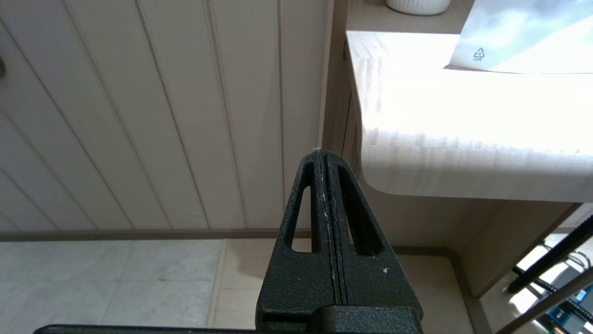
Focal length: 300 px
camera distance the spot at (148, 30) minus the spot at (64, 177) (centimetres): -28.3
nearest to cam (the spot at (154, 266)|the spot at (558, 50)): spot at (558, 50)
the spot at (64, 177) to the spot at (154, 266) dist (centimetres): 37.6
